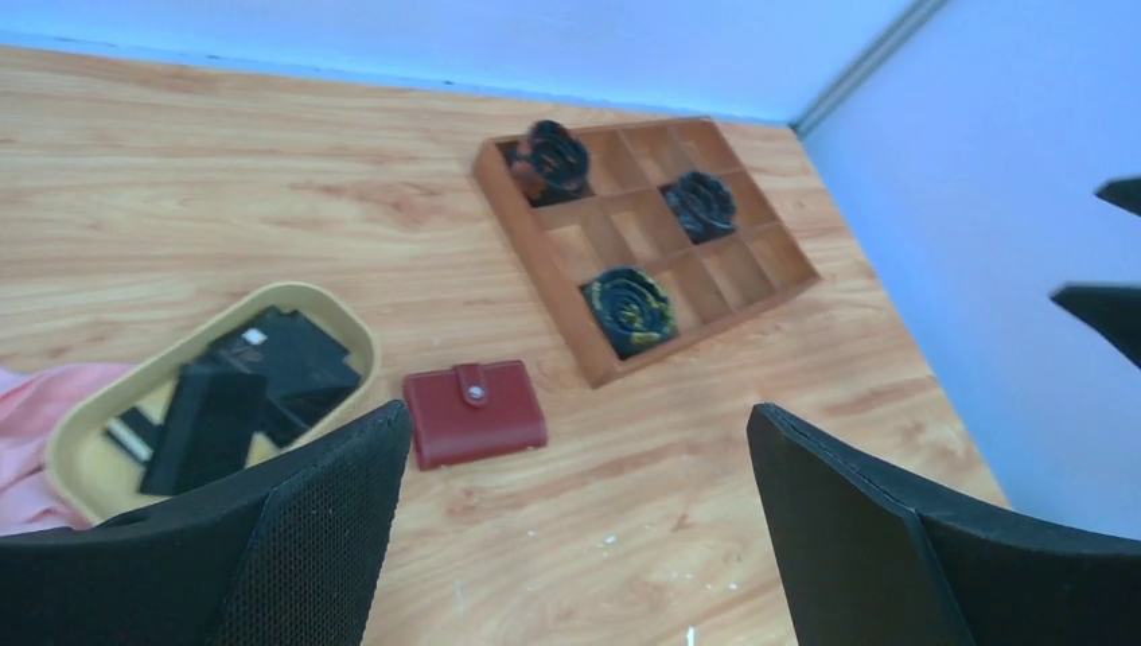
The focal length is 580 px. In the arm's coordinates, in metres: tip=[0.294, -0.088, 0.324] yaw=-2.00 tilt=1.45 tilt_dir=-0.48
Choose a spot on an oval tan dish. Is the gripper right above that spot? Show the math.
Oval tan dish: pixel (93, 470)
Spot straight below the gripper: (385, 580)
Error right in the picture ≈ -0.179 m
Error up in the picture ≈ 0.040 m
Picture right, in the arm's axes = (cos(yaw), sin(yaw)) = (cos(-2.00), sin(-2.00)) = (-0.416, -0.909)
Picture up, in the arm's axes = (-sin(yaw), cos(yaw)) = (0.909, -0.416)
Move = error right × picture right + error up × picture up = -0.179 × (-0.416, -0.909) + 0.040 × (0.909, -0.416) = (0.111, 0.146) m
Goal = tip + move = (0.294, -0.088) + (0.111, 0.146) = (0.405, 0.058) m
Length of the move = √(0.111² + 0.146²) = 0.183 m
Lined up (within 0.02 m)? 0.183 ≥ 0.02, so no
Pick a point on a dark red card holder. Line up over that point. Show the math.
Dark red card holder: pixel (472, 403)
Spot straight below the gripper: (385, 580)
Error right in the picture ≈ 0.038 m
Error up in the picture ≈ 0.128 m
Picture right, in the arm's axes = (cos(yaw), sin(yaw)) = (cos(-2.00), sin(-2.00)) = (-0.416, -0.909)
Picture up, in the arm's axes = (-sin(yaw), cos(yaw)) = (0.909, -0.416)
Move = error right × picture right + error up × picture up = 0.038 × (-0.416, -0.909) + 0.128 × (0.909, -0.416) = (0.101, -0.088) m
Goal = tip + move = (0.294, -0.088) + (0.101, -0.088) = (0.395, -0.176) m
Length of the move = √(0.101² + (-0.088)²) = 0.134 m
Lined up before moving (within 0.02 m)? 0.134 ≥ 0.02, so no
